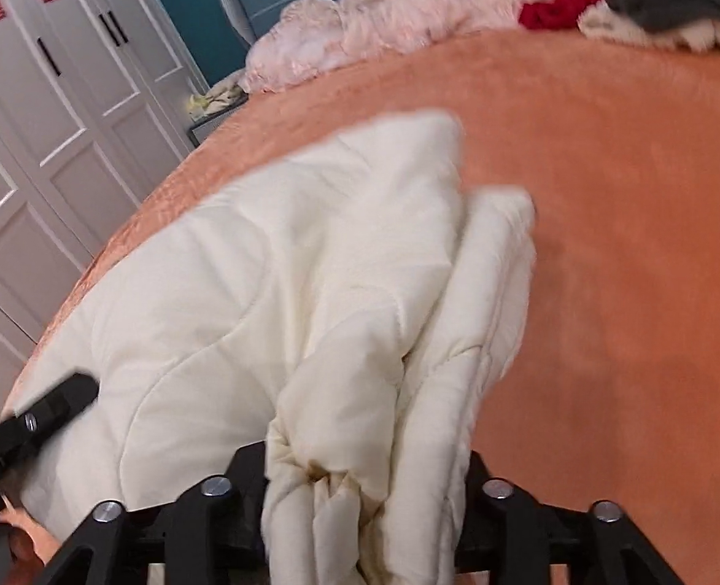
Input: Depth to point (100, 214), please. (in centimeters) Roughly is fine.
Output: Around 120 cm.
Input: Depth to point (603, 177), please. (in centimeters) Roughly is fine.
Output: Around 27 cm.
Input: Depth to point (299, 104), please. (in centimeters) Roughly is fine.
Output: Around 86 cm.
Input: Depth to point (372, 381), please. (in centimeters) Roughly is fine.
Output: Around 9 cm.
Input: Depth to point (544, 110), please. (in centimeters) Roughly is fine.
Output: Around 39 cm.
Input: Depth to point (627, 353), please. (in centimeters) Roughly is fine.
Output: Around 16 cm.
